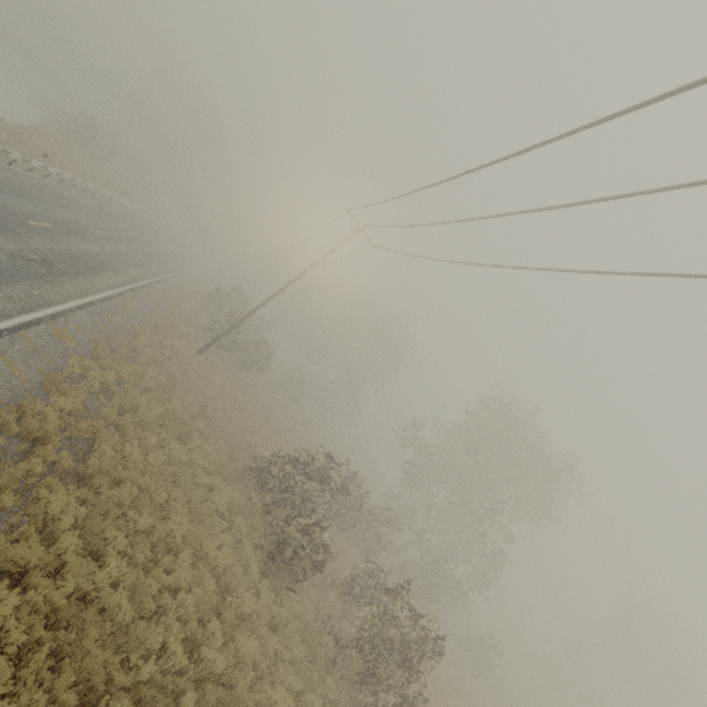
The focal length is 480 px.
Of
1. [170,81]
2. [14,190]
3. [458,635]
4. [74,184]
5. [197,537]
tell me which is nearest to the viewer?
[197,537]

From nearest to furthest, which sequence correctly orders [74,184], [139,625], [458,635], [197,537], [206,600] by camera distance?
1. [139,625]
2. [206,600]
3. [197,537]
4. [74,184]
5. [458,635]

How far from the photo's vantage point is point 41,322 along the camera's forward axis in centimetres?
1406

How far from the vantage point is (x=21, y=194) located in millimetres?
19688

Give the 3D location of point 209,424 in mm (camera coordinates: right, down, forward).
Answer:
(-6064, 2873, 20644)

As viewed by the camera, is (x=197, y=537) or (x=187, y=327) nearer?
(x=197, y=537)

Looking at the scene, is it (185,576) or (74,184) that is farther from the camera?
(74,184)

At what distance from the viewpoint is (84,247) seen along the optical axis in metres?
22.2

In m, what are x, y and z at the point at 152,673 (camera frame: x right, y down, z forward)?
(-3.57, 5.59, 9.17)

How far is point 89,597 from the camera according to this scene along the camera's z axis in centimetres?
892

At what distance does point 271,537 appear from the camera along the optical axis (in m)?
16.4

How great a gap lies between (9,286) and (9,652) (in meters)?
10.3

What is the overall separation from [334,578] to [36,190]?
2197 cm

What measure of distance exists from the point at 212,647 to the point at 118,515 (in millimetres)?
3383

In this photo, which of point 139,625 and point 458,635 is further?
point 458,635

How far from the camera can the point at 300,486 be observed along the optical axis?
18454 millimetres

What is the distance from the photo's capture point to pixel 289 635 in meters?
13.6

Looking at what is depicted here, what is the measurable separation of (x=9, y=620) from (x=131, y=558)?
372cm

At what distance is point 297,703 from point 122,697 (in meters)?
5.75

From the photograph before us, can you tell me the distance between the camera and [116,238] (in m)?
29.2
